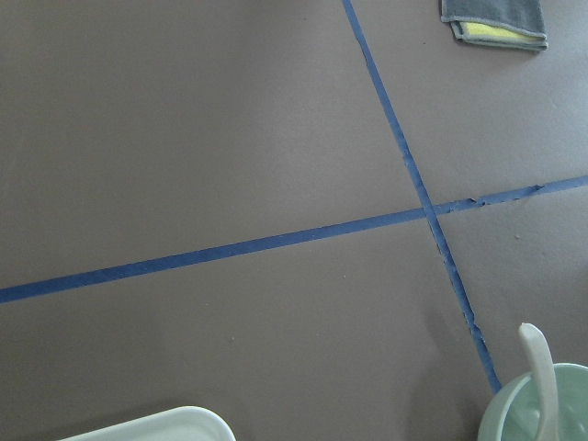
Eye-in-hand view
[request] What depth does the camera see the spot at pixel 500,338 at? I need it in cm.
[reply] around 35.9 cm
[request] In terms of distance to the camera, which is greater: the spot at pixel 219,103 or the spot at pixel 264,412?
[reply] the spot at pixel 219,103
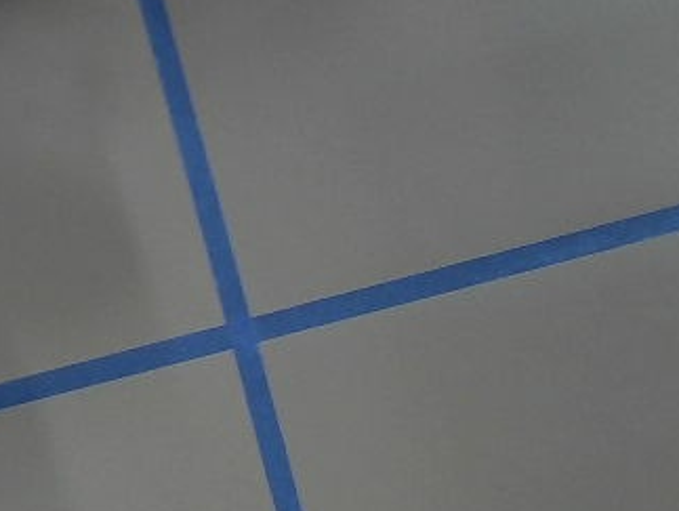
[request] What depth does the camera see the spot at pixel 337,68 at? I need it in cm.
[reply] around 38.7 cm
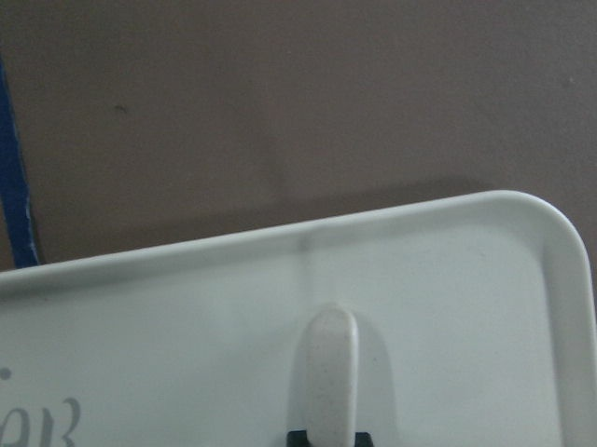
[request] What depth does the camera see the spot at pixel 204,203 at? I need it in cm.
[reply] around 16.4 cm
